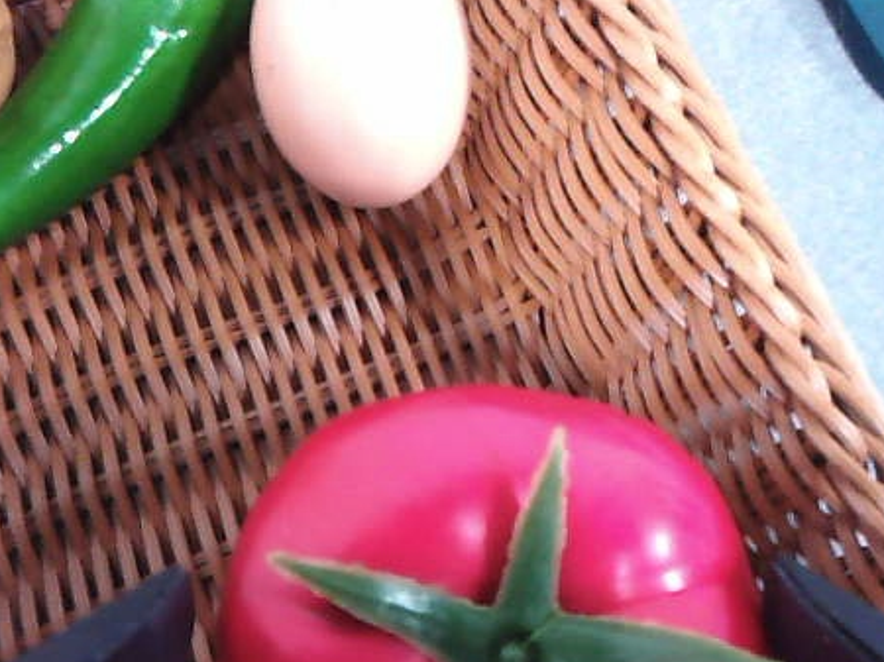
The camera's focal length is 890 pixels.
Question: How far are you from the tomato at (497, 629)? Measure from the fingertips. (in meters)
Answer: 0.012 m.

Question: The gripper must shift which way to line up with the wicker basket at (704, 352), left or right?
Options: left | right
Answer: right

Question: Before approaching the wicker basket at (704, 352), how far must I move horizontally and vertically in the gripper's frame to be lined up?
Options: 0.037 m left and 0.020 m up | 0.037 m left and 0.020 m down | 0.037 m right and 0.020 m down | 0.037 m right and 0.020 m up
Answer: 0.037 m right and 0.020 m up

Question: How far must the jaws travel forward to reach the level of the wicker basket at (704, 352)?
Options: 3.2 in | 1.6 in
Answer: 1.6 in

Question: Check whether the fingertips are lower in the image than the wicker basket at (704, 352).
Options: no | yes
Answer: yes

